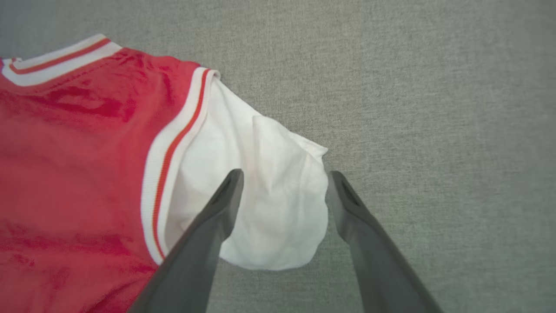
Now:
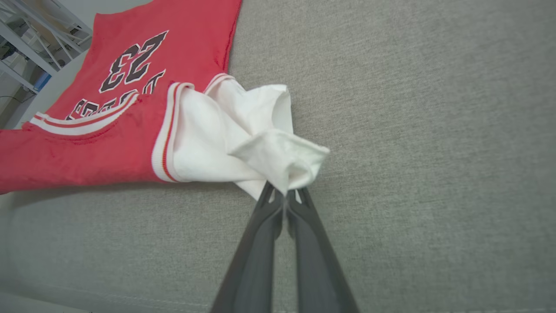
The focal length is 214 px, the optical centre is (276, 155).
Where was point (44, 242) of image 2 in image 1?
out of view
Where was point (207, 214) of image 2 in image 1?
out of view
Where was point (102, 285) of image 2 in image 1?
out of view
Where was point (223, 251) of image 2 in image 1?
out of view
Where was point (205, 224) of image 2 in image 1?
out of view
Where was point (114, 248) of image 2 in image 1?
out of view
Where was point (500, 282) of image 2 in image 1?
out of view
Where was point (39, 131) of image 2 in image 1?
out of view
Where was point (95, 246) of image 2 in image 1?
out of view
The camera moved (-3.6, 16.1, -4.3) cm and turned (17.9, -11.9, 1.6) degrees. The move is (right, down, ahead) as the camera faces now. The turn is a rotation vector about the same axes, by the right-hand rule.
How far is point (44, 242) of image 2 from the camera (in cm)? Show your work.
In image 1: out of view, so can't triangulate
Depth ≈ 22.2 cm
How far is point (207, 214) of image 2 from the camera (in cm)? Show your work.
In image 1: out of view, so can't triangulate
Depth ≈ 14.9 cm
